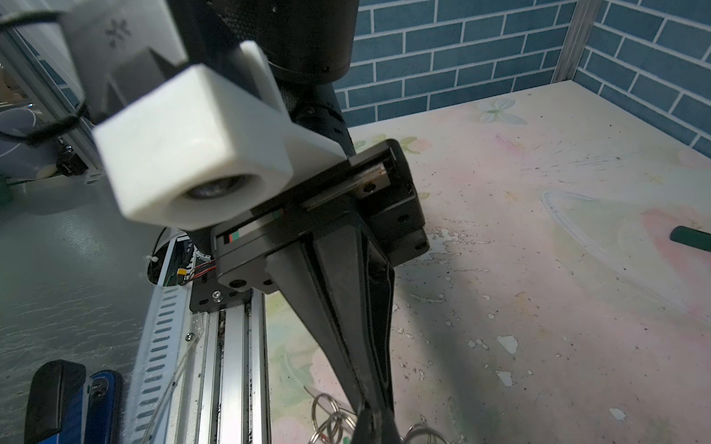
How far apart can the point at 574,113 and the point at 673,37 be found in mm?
169

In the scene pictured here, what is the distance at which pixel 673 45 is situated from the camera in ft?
1.735

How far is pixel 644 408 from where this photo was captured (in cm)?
24.5

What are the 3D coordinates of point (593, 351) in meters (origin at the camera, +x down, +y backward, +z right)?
(0.122, -0.285, 0.241)

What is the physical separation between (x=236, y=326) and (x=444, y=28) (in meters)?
0.633

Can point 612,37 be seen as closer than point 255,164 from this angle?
No

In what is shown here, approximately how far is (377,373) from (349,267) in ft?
0.138

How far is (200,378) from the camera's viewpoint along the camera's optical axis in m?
0.315

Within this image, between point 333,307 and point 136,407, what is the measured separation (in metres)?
0.307

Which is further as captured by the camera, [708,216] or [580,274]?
[708,216]

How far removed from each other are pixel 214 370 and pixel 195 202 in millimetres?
306

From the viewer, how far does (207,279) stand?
15.40 inches

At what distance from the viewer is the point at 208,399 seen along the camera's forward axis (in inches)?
11.80

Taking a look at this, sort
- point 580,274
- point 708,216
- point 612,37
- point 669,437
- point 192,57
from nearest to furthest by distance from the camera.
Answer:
point 192,57, point 669,437, point 580,274, point 708,216, point 612,37

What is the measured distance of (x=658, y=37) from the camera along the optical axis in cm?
54.9

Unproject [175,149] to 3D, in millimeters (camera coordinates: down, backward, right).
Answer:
(-14, -67, -37)

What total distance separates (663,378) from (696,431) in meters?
0.043

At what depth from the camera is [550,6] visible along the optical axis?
0.653 metres

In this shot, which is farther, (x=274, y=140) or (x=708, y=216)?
(x=708, y=216)

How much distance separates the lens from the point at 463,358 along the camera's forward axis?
29.6 cm

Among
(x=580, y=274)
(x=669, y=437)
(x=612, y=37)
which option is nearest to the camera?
(x=669, y=437)

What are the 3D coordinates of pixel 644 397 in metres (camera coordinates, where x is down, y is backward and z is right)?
(0.150, -0.252, 0.266)

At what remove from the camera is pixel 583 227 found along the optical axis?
0.397m
